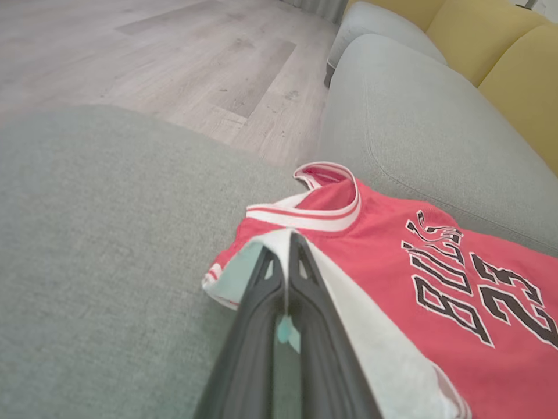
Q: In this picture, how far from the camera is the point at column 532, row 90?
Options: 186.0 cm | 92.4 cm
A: 92.4 cm
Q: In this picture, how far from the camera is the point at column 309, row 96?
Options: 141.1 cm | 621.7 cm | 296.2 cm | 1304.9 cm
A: 141.1 cm
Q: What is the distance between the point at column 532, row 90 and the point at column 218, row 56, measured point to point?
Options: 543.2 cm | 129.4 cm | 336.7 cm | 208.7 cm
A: 129.4 cm
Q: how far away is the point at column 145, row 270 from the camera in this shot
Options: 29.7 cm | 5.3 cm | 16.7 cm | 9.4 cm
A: 16.7 cm
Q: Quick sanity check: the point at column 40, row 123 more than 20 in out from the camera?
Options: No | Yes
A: No
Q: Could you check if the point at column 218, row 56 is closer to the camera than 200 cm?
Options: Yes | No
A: Yes
